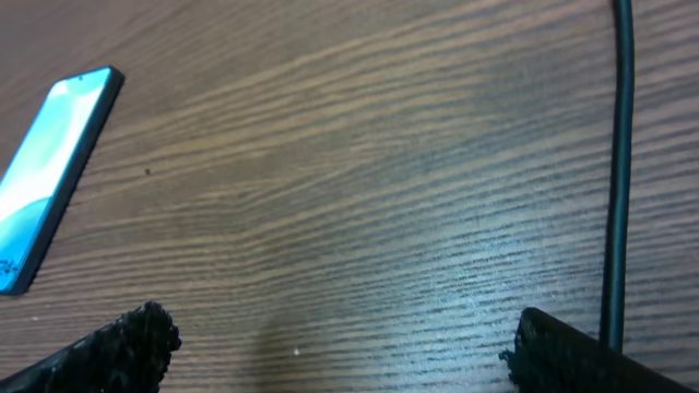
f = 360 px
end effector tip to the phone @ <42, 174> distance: 24 centimetres
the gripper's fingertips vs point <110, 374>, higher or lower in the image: higher
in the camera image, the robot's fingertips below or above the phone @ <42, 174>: below
